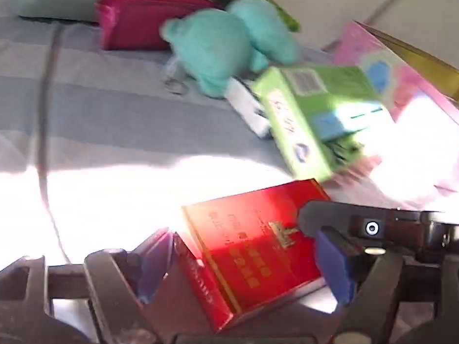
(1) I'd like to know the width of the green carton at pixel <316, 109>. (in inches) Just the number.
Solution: 3.0
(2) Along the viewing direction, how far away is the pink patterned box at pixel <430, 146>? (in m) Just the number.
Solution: 0.312
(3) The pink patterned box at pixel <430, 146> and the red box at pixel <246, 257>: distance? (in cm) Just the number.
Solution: 25.1
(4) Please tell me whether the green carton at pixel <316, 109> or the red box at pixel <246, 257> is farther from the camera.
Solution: green carton
